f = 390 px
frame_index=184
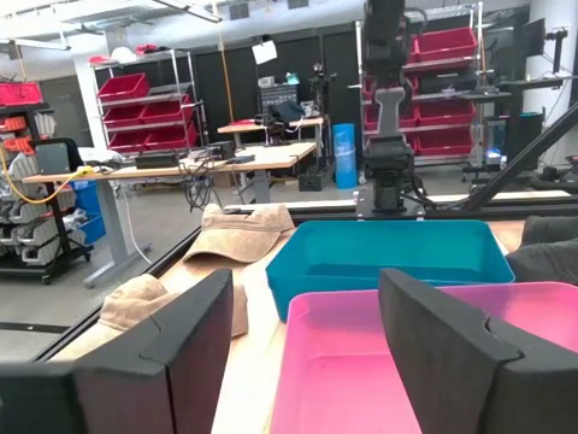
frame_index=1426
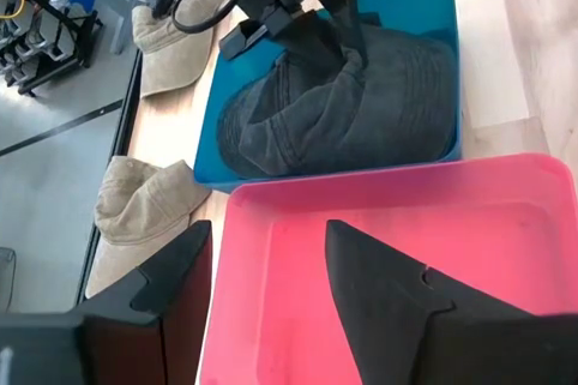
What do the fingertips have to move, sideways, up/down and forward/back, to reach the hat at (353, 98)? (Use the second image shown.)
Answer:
That's 0.082 m right, 0.007 m up and 0.212 m forward.
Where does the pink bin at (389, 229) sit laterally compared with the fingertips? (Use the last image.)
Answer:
My estimate is 0.126 m right.
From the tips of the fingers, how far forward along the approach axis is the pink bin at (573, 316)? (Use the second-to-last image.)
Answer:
The pink bin at (573, 316) is 0.192 m ahead.
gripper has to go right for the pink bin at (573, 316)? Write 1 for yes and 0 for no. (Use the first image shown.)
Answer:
1
